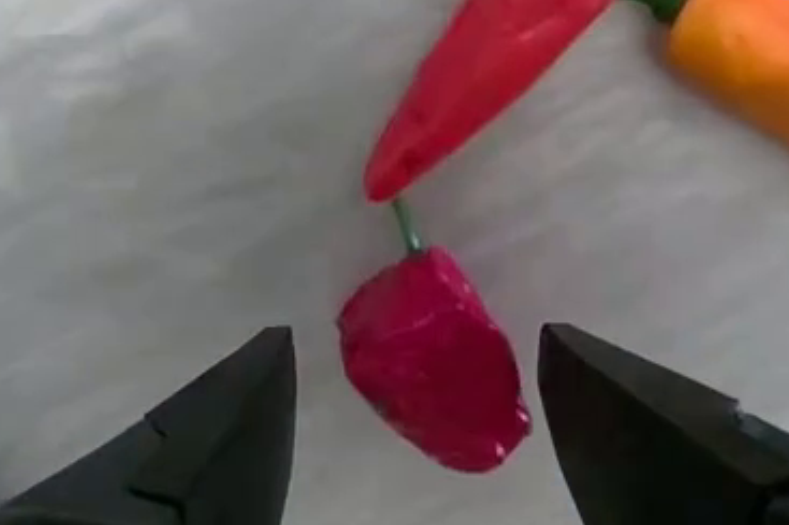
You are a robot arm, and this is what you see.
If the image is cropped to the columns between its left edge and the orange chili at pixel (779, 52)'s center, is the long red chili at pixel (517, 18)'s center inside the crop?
yes

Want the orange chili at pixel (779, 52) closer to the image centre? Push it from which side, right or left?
right

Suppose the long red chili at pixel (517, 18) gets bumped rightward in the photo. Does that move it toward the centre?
no

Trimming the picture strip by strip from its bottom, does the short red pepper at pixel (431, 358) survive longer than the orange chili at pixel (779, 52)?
no

